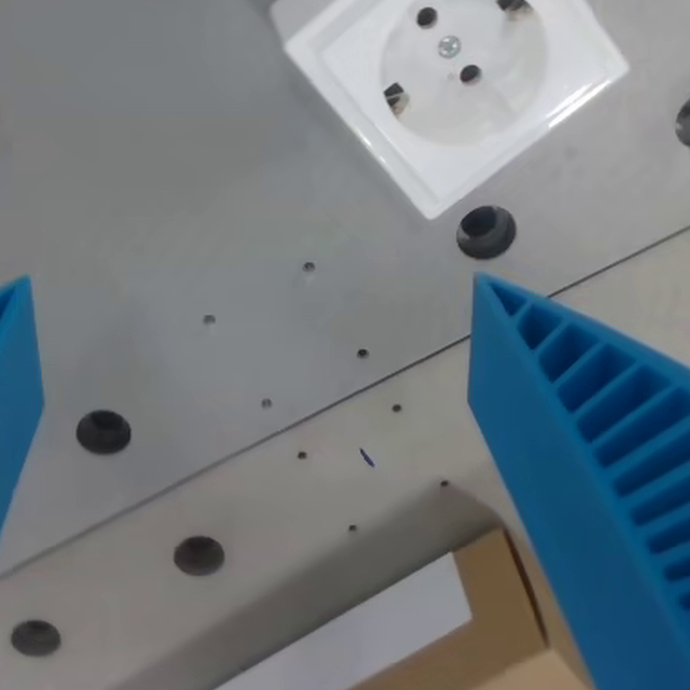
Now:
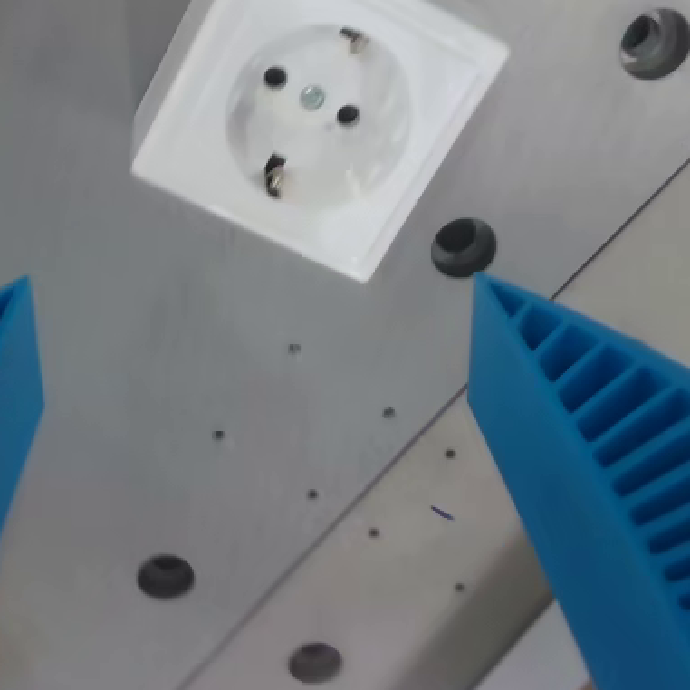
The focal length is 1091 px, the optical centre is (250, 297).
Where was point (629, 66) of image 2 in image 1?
[677, 130]
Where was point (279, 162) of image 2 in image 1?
[401, 90]
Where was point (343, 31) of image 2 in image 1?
[503, 0]
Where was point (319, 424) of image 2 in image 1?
[300, 342]
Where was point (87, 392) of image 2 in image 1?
[114, 239]
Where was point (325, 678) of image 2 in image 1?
[203, 571]
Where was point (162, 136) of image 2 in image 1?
[326, 26]
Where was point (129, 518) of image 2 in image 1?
[98, 368]
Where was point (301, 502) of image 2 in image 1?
[254, 407]
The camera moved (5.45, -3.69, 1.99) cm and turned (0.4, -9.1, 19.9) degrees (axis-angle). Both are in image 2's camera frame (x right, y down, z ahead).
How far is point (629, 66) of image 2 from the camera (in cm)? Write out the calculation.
Match in image 1: (677, 130)
Lens distortion: small
Corrected for the turn = (677, 130) rotated by (-0.4, 9.1, -19.9) degrees = (797, -51)
Parallax in x = 797 − 629 = 168 px
Pixels from centre = 797 − 250 = 547 px
Depth = (focal length × move right − pixels from centre × move ahead) ÷ parallax = (1091 × 5.45 − 547 × 1.99) ÷ 168 = (5945.95 − 1088.53) ÷ 168 = 4857.42 ÷ 168 = 28.9 cm
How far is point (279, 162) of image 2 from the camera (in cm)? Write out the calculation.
Match in image 1: (401, 90)
Lens distortion: small
Corrected for the turn = (401, 90) rotated by (-0.4, 9.1, -19.9) degrees = (497, 21)
Parallax in x = 497 − 279 = 218 px
Pixels from centre = 497 − 250 = 247 px
Depth = (focal length × move right − pixels from centre × move ahead) ÷ parallax = (1091 × 5.45 − 247 × 1.99) ÷ 218 = (5945.95 − 491.53) ÷ 218 = 5454.42 ÷ 218 = 25.0 cm
